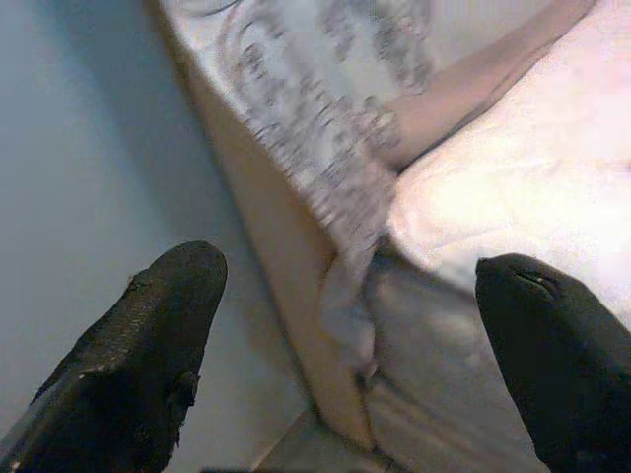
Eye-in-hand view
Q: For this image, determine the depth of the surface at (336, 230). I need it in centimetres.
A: 37.2 cm.
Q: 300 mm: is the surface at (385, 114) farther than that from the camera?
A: Yep.
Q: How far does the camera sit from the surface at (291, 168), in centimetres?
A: 34.2 cm.
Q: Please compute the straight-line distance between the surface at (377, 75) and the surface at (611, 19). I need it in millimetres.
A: 664 mm.
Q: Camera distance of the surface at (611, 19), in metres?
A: 0.804 m.
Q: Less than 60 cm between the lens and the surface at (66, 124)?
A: Yep.
